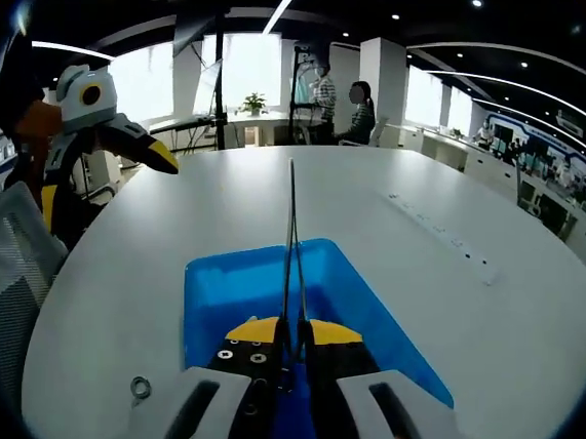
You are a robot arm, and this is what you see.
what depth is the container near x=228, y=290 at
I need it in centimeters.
16.9 centimeters
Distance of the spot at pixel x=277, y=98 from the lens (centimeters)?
382.7 centimeters
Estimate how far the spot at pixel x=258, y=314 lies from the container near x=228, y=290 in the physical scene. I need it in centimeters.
3.2 centimeters
